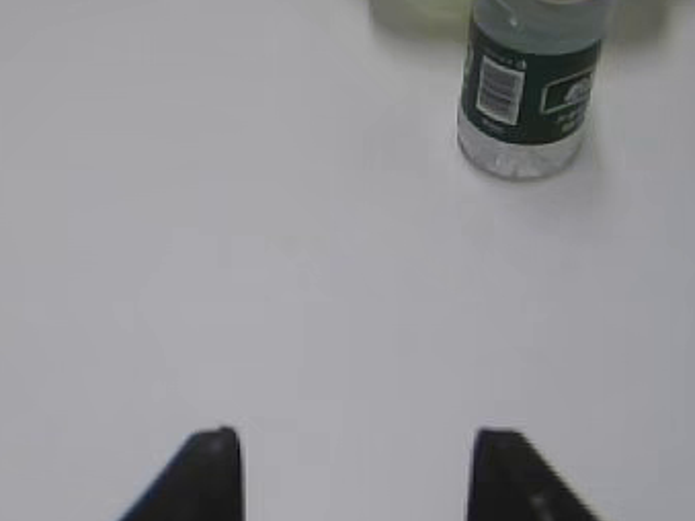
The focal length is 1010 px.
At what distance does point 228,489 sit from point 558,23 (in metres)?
0.337

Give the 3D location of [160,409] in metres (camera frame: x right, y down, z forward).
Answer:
(-0.073, 0.058, 0.395)

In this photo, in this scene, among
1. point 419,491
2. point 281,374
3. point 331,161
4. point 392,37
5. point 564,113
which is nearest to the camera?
point 419,491

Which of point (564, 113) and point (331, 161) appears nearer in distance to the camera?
point (564, 113)

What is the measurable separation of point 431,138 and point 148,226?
0.470 ft

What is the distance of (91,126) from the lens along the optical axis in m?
0.497

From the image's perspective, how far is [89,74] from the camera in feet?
1.716

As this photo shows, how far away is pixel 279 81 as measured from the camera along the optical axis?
51.9 centimetres

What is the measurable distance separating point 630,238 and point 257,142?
0.181 m

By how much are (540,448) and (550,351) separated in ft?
0.147

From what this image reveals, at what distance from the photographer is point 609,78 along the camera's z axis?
0.520 meters

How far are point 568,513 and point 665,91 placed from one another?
0.452m

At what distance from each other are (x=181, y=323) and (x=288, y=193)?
0.085 m

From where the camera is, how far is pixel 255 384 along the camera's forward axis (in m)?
0.403

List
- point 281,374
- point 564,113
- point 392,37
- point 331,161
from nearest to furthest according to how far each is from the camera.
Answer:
1. point 281,374
2. point 564,113
3. point 331,161
4. point 392,37

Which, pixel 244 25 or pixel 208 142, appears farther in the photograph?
pixel 244 25

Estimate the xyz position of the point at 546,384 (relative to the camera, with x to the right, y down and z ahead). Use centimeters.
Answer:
(7.9, 4.9, 40.3)

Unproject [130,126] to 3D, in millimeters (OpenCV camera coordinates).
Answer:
(-108, -67, 498)

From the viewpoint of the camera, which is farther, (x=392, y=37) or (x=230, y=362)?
(x=392, y=37)

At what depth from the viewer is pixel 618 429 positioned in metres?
0.390

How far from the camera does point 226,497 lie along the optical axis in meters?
0.103

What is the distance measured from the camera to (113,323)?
42.2 cm

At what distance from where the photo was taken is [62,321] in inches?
16.61
